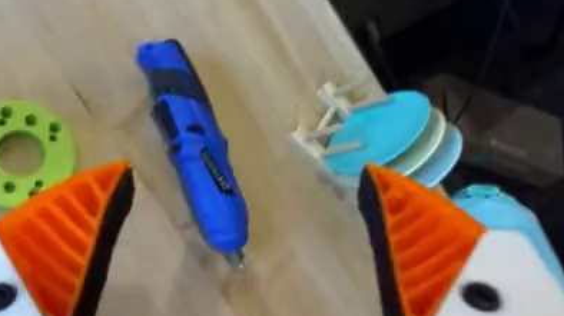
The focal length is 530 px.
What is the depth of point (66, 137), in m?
0.443
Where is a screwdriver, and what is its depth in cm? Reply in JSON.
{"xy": [192, 159], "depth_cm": 47.0}
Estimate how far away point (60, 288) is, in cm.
14.4
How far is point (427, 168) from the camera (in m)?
0.493
